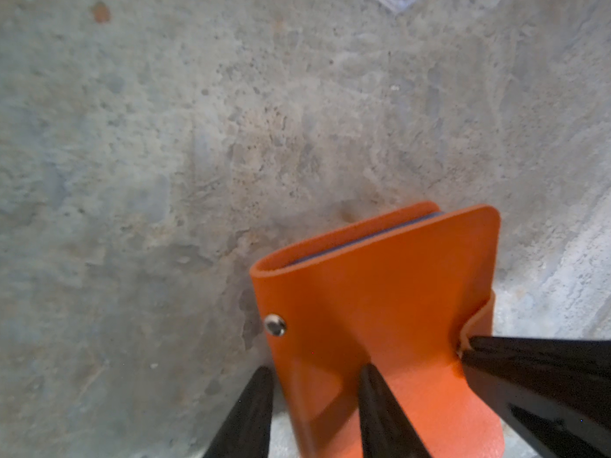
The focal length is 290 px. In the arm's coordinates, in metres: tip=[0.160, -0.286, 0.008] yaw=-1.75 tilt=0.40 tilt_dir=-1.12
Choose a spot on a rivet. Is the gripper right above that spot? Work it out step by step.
Rivet: at (275, 325)
Going straight down, the gripper lands at: (311, 382)
Offset right in the picture ≈ -0.012 m
Offset up in the picture ≈ 0.024 m
Picture right, in the arm's axes = (cos(yaw), sin(yaw)) = (cos(-1.75), sin(-1.75)) = (-0.178, -0.984)
Picture up, in the arm's axes = (-sin(yaw), cos(yaw)) = (0.984, -0.178)
Move = offset right × picture right + offset up × picture up = -0.012 × (-0.178, -0.984) + 0.024 × (0.984, -0.178) = (0.026, 0.008) m
Target = tip + move = (0.160, -0.286) + (0.026, 0.008) = (0.186, -0.278) m
Distance to move = √(0.026² + 0.008²) = 0.027 m
Lined up (within 0.02 m)? 0.027 ≥ 0.02, so no
